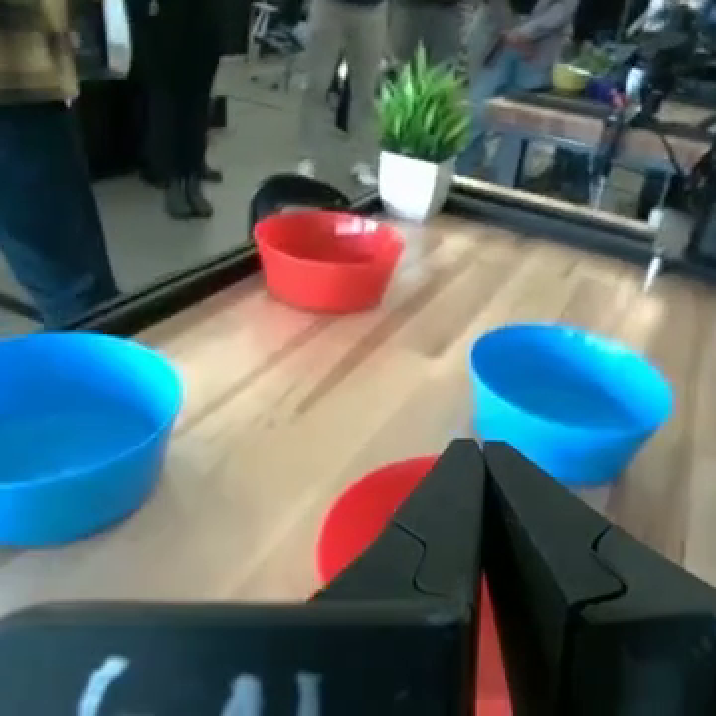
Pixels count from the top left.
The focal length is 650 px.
Q: Which one's further back, the potted plant or the blue bowl at (20, 430)? Return JSON.
A: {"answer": "potted plant"}
Q: In the real world, how wide is the potted plant? (in inches) Return JSON.
A: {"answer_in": 3.8}
Q: What is the true 3D distance from the potted plant at (422, 112) to the blue bowl at (20, 430)? (in inches) Return JSON.
A: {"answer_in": 20.2}
Q: Whats the length of the potted plant
(in inches) Return JSON.
A: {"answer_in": 7.2}
